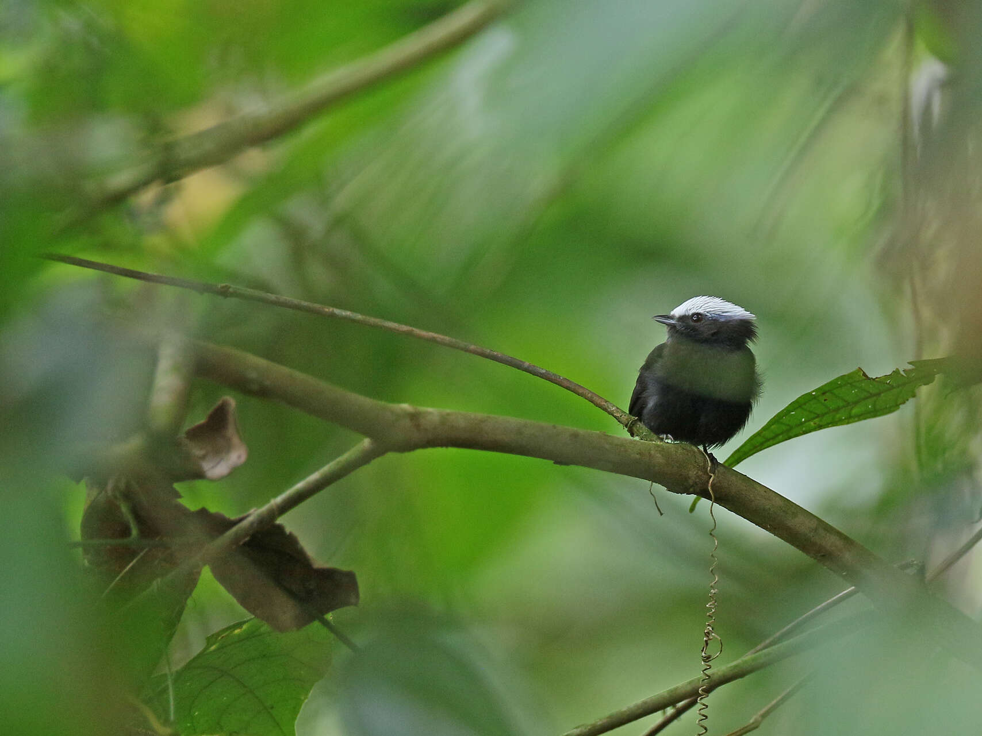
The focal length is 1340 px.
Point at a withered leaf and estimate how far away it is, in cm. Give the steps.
Position in the image: (278, 576)
Edges: (193, 512), (356, 604)
Apparent size = √((356 − 193)² + (604 − 512)²) = 187 px
Real size ≈ 9.0 cm
Depth = focal length × real size / apparent size = 1340 × 9.0 / 187 = 64.5 cm
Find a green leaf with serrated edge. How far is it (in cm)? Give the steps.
Position in the image: (840, 405)
Edges: (727, 459), (941, 365)
Apparent size = √((941 − 727)² + (459 − 365)²) = 234 px
Real size ≈ 10.9 cm
Depth = focal length × real size / apparent size = 1340 × 10.9 / 234 = 62.4 cm
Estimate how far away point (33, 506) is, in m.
0.36
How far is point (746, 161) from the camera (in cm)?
52.1
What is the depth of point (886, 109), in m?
0.62
